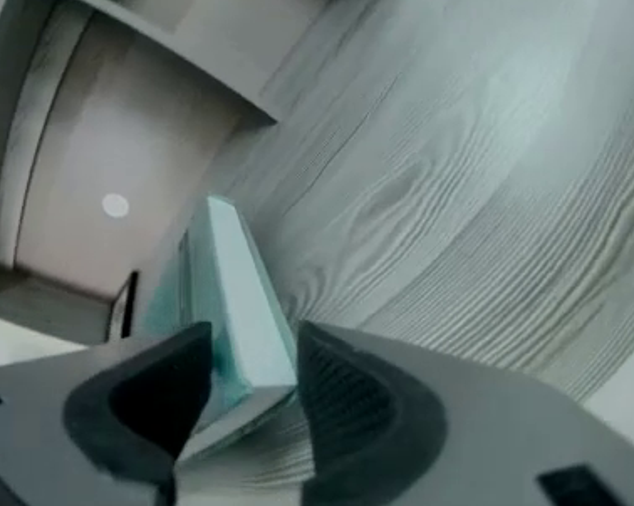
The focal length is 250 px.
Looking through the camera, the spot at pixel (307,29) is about 29.5 cm away.
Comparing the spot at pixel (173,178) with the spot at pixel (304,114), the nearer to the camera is the spot at pixel (304,114).
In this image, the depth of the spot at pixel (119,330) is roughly 40.3 cm.
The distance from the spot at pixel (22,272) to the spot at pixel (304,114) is 68.3 cm.
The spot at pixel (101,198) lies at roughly 33.4 cm from the camera.
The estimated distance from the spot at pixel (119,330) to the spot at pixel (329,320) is 47.7 cm.
